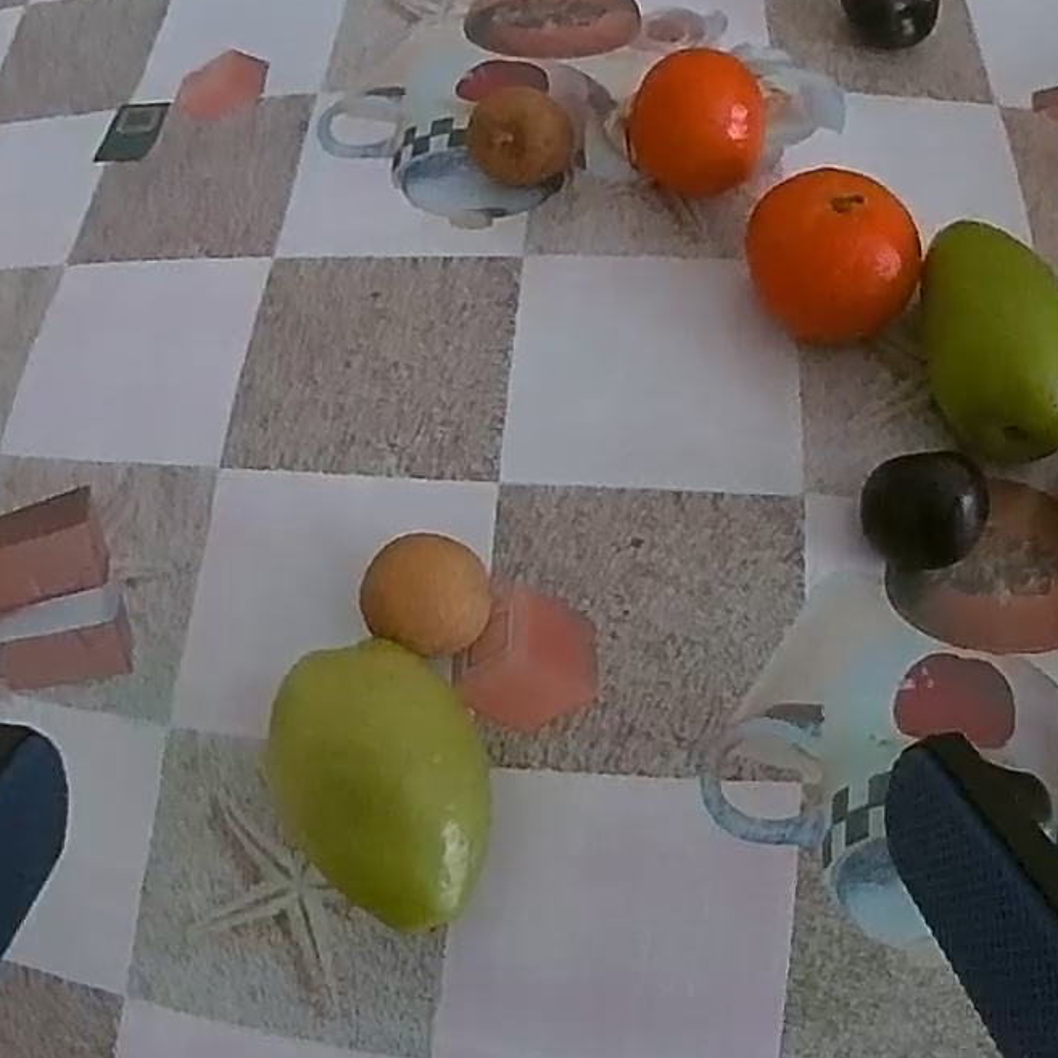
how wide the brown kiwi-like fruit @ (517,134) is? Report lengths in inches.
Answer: For the brown kiwi-like fruit @ (517,134), the width is 1.1 inches.
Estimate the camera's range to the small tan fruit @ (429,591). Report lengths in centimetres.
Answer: The estimated depth of the small tan fruit @ (429,591) from the camera is 18.8 centimetres.
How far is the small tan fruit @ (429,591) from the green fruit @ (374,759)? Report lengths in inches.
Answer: The 3D distance between the small tan fruit @ (429,591) and the green fruit @ (374,759) comes to 1.5 inches.
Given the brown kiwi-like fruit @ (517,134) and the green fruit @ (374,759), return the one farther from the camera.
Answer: Of the two, the brown kiwi-like fruit @ (517,134) and the green fruit @ (374,759), the farther is the brown kiwi-like fruit.
